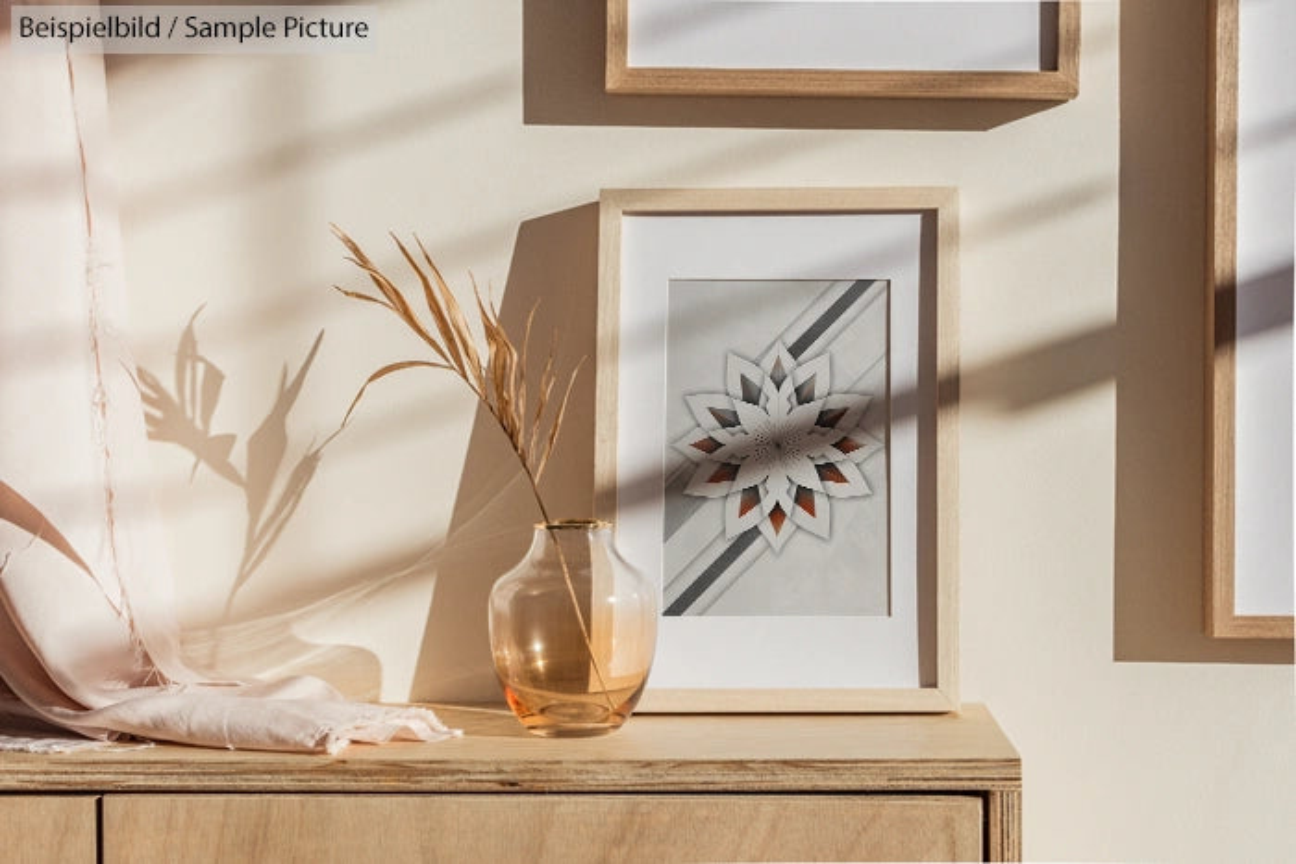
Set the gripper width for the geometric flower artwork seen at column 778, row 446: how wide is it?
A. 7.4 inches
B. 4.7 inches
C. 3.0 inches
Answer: A.
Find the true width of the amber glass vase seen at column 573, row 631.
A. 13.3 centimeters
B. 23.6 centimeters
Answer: A.
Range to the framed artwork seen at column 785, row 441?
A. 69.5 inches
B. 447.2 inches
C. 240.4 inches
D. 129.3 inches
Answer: A.
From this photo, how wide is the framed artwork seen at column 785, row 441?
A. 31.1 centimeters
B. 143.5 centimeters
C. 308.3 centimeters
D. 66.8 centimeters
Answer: A.
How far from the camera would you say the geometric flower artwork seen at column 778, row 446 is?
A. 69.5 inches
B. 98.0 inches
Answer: A.
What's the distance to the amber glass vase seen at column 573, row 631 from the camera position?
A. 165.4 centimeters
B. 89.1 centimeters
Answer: A.
